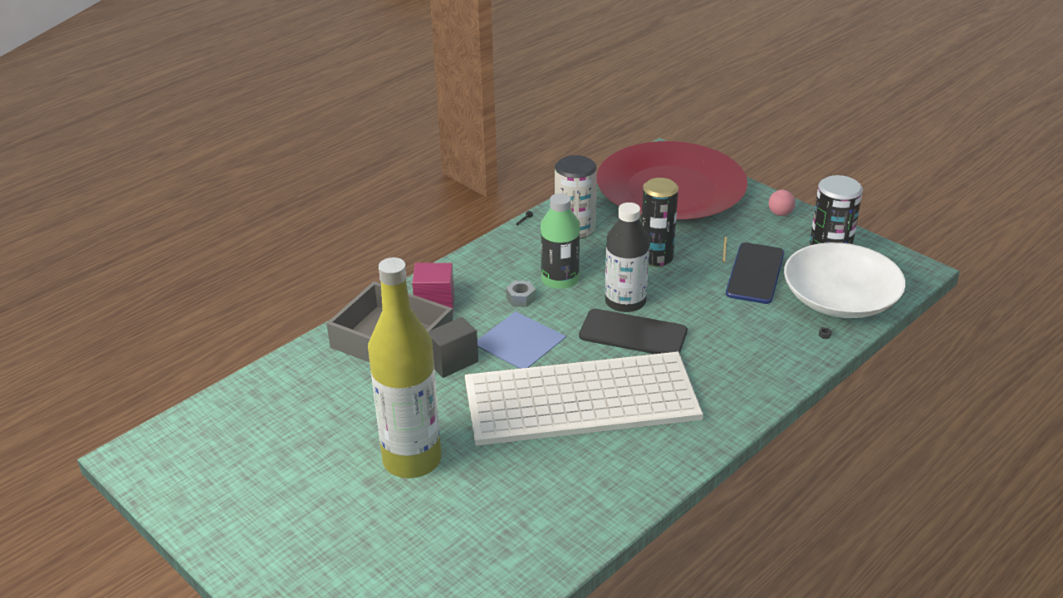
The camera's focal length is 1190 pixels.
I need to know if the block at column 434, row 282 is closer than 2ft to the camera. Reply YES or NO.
NO
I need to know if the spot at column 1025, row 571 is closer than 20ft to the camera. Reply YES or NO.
YES
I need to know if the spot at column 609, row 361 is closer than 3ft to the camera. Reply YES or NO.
NO
